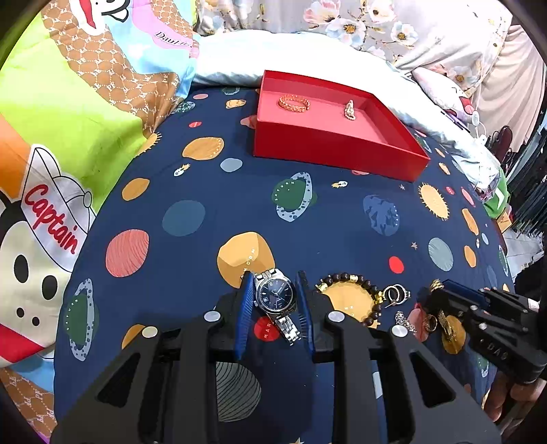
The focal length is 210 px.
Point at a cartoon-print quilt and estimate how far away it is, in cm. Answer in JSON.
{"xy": [198, 211], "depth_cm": 18.4}
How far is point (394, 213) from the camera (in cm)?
21.6
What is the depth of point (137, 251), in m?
0.152
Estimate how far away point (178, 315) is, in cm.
13.1
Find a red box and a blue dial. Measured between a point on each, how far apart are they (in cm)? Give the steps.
Red box: at (375, 144), depth ~ 21.4 cm
Blue dial: at (276, 292), depth ~ 12.0 cm
Offset across the image ~ 17.7 cm
Depth offset = 21.4 - 12.0 = 9.4 cm
Straight-line distance = sqrt(offset across the image**2 + depth offset**2) = sqrt(17.7**2 + 9.4**2) = 20.0 cm
